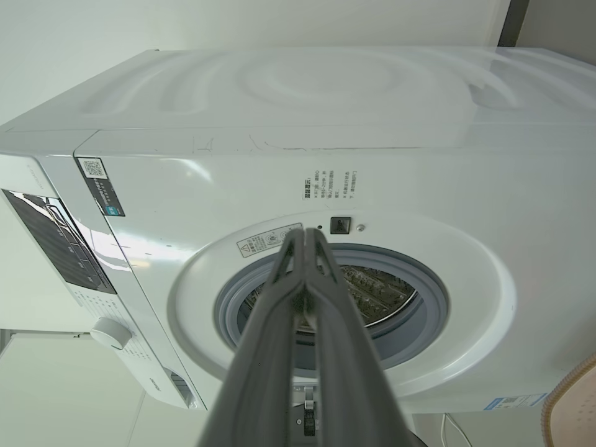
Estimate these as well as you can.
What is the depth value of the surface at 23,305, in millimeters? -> 1293 mm.
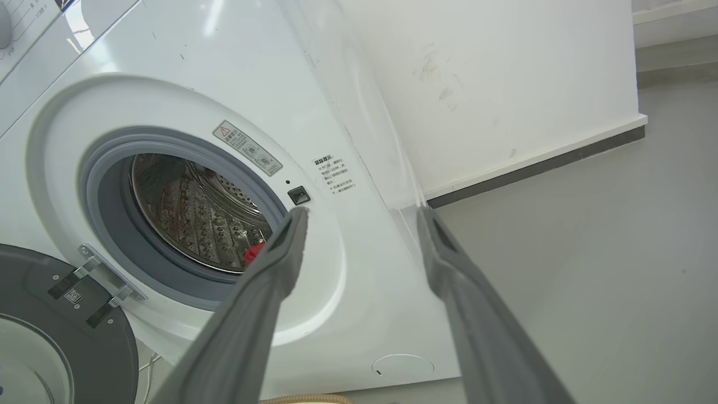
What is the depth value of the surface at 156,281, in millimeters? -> 485 mm.
